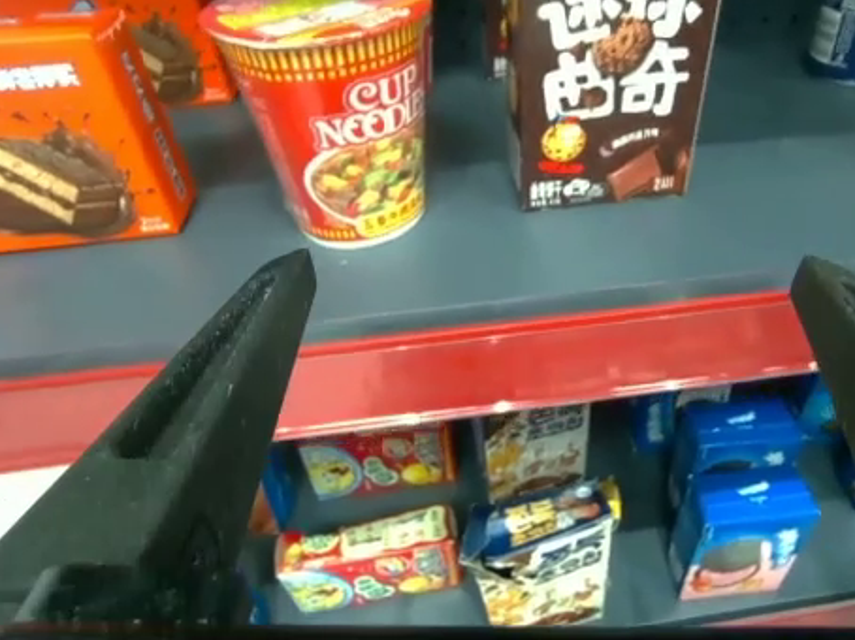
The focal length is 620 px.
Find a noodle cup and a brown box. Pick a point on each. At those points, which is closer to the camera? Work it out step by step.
Noodle cup: pixel (347, 104), depth ≈ 24.0 cm
Brown box: pixel (609, 76), depth ≈ 28.2 cm
Depths: 24.0 < 28.2
Closer to the camera: noodle cup
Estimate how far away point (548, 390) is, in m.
0.26
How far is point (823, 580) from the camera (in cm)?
60.3
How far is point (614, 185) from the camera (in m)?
0.32
